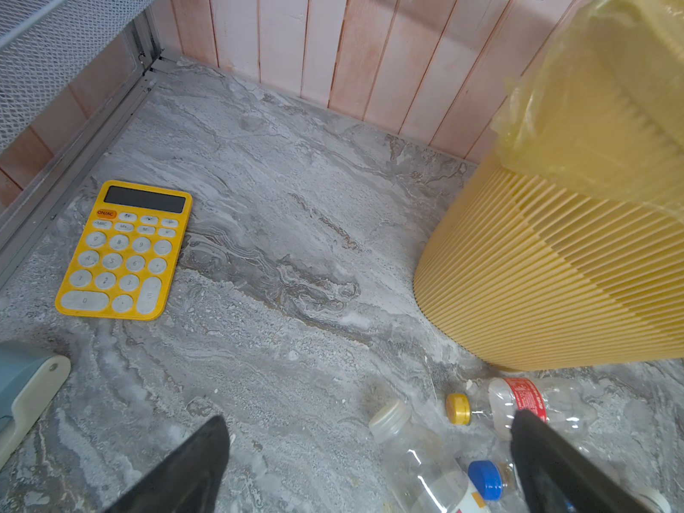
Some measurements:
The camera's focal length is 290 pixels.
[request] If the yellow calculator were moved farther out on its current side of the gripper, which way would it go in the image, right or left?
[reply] left
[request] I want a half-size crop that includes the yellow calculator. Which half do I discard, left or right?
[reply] right
